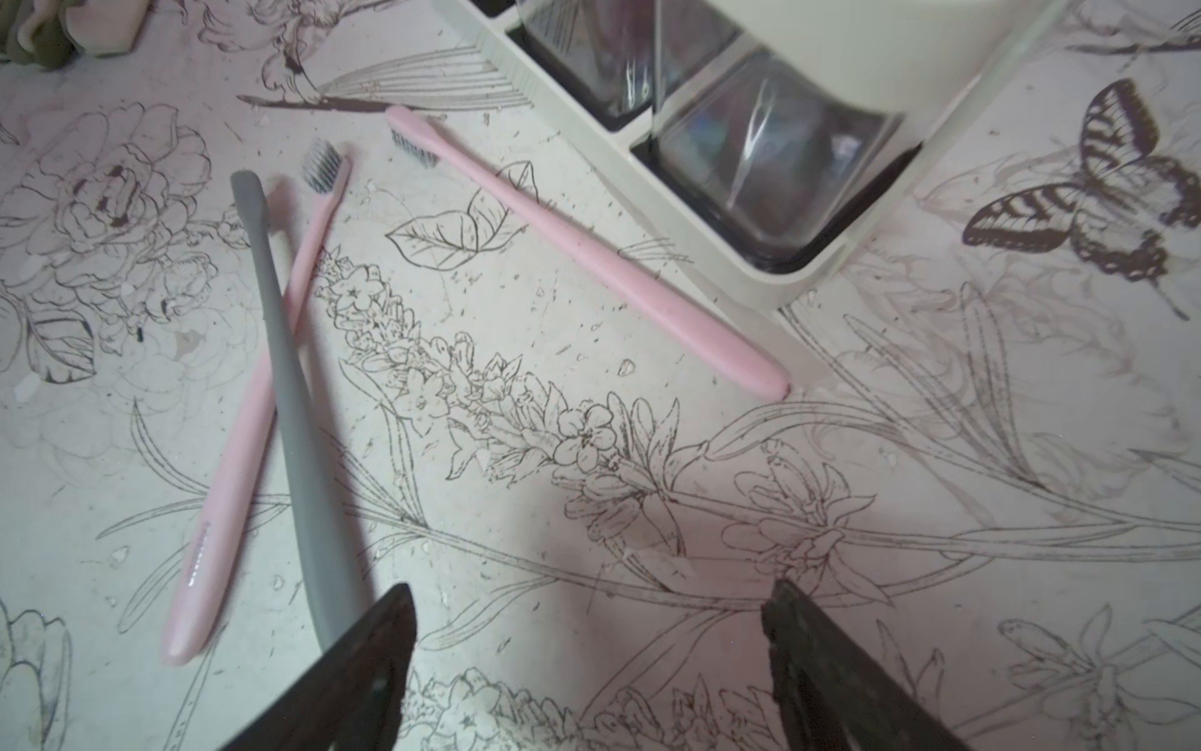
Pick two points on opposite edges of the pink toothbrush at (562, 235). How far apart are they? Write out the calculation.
Real size ≈ 18.8 cm
Endpoints: (386, 111), (786, 394)
Size in pixels = √((786 − 386)² + (394 − 111)²) = 490 px
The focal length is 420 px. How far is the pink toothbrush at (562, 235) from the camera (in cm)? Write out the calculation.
Distance = focal length × real size ÷ size in pixels = 420 × 18.8 ÷ 490 = 16.1 cm
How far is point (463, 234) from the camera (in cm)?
17.2
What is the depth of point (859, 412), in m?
0.138
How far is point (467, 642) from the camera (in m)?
0.132
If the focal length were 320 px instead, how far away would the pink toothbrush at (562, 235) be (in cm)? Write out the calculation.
Distance = focal length × real size ÷ size in pixels = 320 × 18.8 ÷ 490 = 12.3 cm
